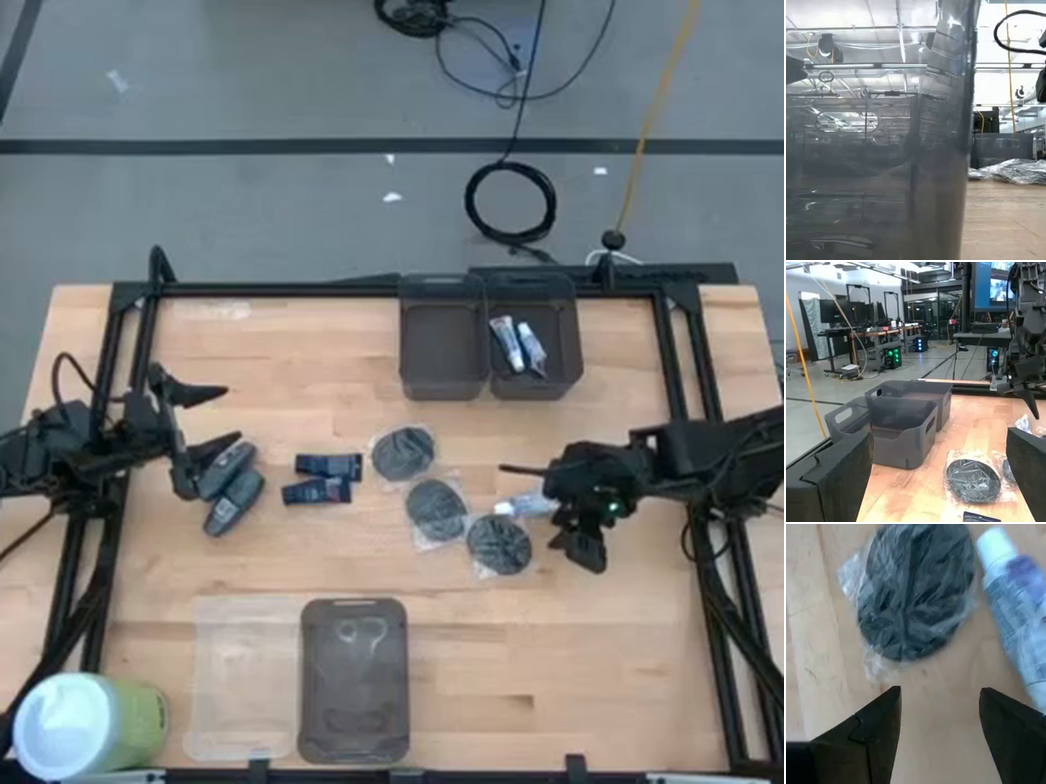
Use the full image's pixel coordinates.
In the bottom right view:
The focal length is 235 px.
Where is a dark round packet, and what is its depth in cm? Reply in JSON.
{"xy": [911, 592], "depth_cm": 14.3}
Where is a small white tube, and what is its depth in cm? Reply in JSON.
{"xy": [1031, 639], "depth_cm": 11.2}
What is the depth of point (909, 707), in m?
0.15
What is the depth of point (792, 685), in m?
0.19
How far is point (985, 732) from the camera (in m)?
0.10
